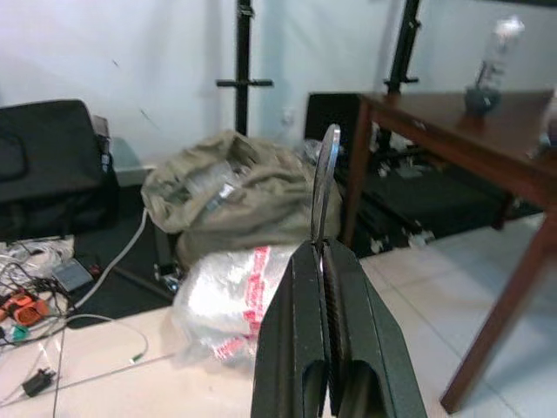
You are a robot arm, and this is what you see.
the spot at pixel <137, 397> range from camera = 883 millimetres
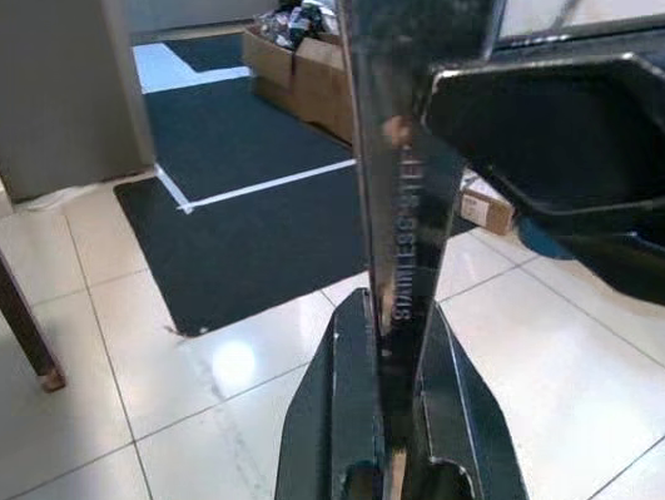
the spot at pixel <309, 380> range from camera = 83 millimetres
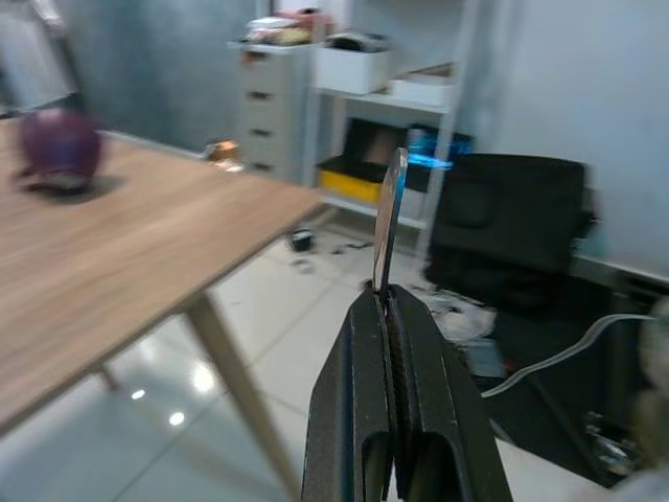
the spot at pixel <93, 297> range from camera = 356 millimetres
